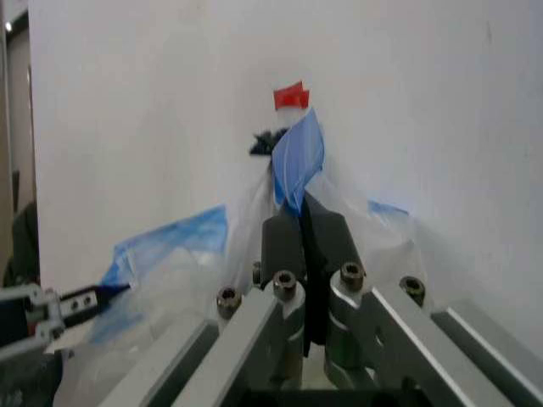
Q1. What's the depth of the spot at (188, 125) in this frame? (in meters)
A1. ~0.536 m

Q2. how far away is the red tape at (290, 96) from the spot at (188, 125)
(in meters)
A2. ~0.212 m

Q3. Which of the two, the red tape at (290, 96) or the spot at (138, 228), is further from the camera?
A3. the spot at (138, 228)

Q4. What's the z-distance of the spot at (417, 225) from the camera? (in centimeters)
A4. ~36.6 cm

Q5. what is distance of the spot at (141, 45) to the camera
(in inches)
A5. ~23.3 in

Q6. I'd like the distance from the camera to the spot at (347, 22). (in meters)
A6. ~0.408 m

